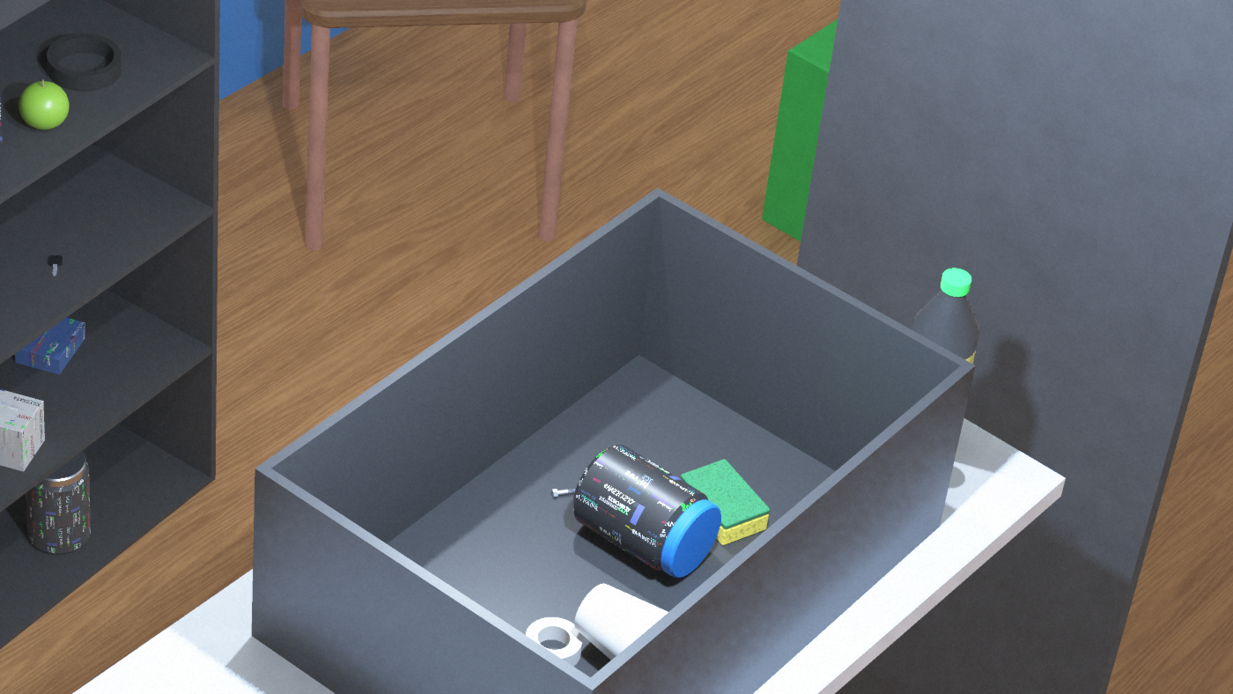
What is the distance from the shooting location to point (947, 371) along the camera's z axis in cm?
302.0

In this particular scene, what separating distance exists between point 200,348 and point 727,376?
1267mm

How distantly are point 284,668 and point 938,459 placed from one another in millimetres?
681

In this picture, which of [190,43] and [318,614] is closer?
[318,614]

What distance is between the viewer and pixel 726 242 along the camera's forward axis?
3136mm

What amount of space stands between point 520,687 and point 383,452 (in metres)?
0.357

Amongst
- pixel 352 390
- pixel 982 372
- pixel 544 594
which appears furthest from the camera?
pixel 352 390

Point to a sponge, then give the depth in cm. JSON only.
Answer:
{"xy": [730, 500], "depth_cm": 310.2}

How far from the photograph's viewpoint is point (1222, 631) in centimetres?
441.3

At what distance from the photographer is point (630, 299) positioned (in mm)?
3226

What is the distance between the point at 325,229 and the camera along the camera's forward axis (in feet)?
16.171

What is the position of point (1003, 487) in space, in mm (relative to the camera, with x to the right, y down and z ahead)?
(406, 147, 3203)

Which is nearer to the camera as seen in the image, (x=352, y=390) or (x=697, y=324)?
(x=697, y=324)

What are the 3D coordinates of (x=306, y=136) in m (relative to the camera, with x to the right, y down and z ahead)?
(-0.520, -0.353, 5.114)

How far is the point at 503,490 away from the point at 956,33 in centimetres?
72.8

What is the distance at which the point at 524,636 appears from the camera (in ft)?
8.757

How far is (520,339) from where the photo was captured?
10.077 ft

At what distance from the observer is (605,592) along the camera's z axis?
115.38 inches
